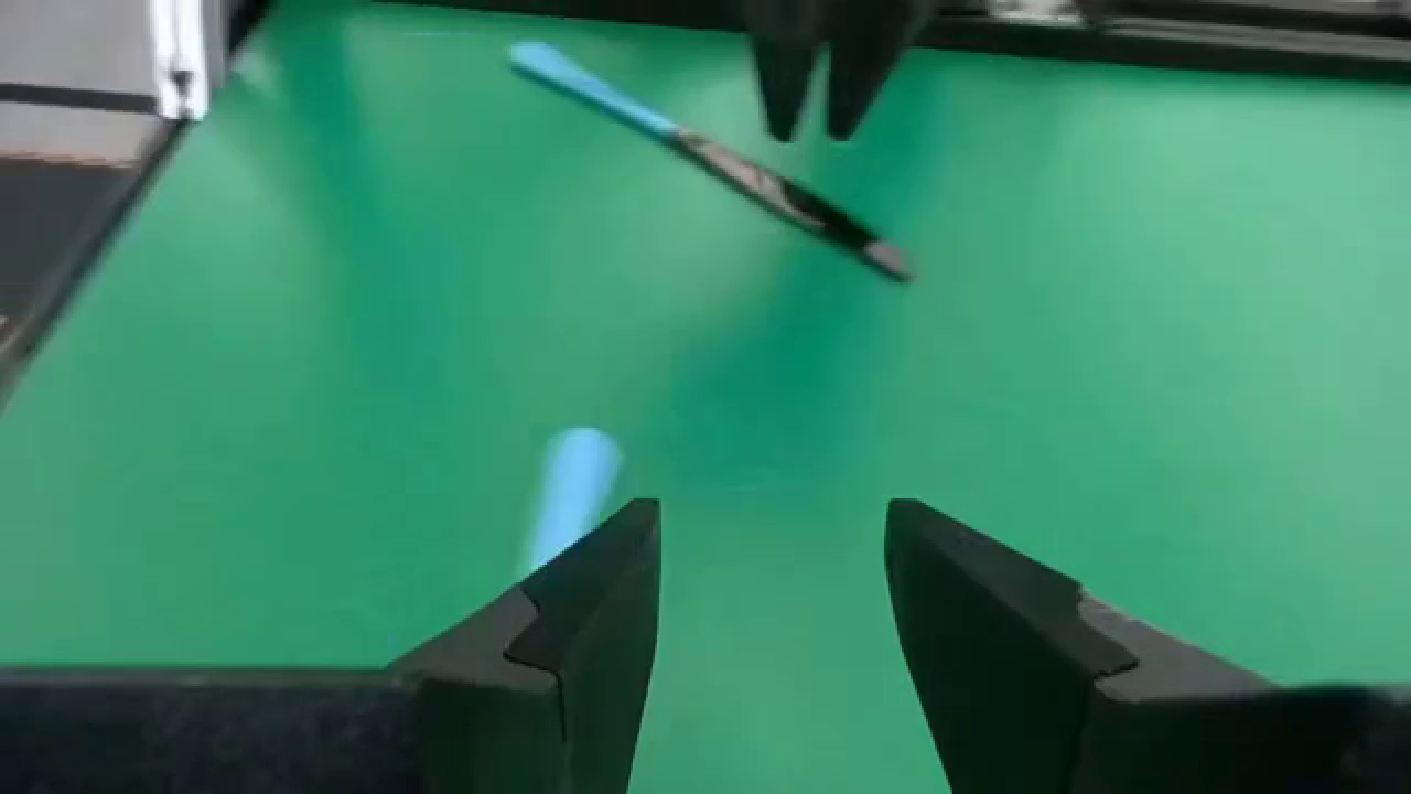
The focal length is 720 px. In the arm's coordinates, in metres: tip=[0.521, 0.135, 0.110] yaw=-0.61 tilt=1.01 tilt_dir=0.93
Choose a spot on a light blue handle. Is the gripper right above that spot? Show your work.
Light blue handle: pixel (536, 58)
Spot straight below the gripper: (729, 704)
Error right in the image ≈ -0.093 m
Error up in the image ≈ 0.295 m
Image right, in the arm's axes = (cos(yaw), sin(yaw)) = (cos(-0.61), sin(-0.61)) = (0.820, -0.573)
Image up, in the arm's axes = (-sin(yaw), cos(yaw)) = (0.573, 0.820)
Move = error right × image right + error up × image up = -0.093 × (0.820, -0.573) + 0.295 × (0.573, 0.820) = (0.093, 0.295) m
New position = tip + move = (0.521, 0.135) + (0.093, 0.295) = (0.614, 0.430) m
Length of the move = √(0.093² + 0.295²) = 0.309 m
Lined up (within 0.02 m)? 0.309 ≥ 0.02, so no
